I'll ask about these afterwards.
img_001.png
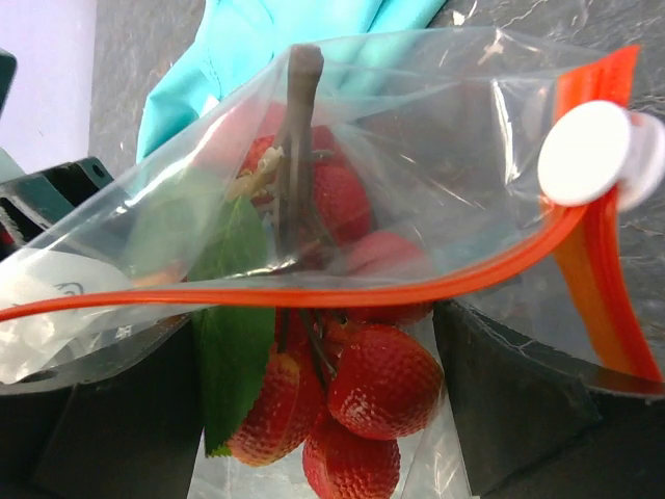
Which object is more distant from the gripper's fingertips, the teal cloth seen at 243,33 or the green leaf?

The teal cloth.

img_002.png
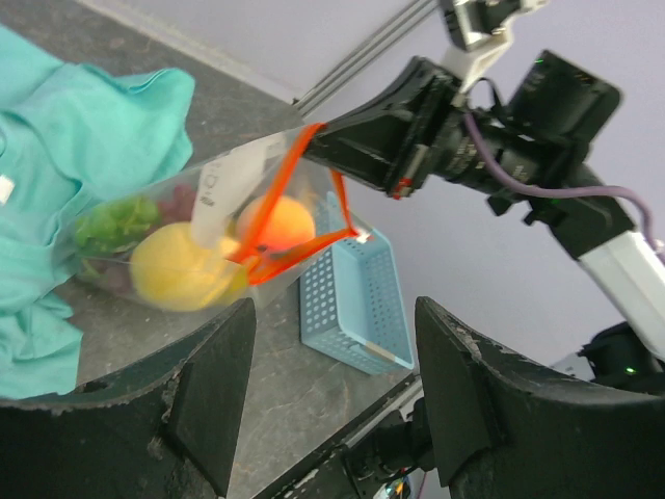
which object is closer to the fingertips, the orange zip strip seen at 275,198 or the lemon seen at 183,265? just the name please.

The orange zip strip.

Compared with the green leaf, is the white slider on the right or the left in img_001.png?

Right.

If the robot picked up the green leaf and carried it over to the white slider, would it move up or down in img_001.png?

Up.

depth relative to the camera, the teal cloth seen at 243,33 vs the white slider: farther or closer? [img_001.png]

Farther.

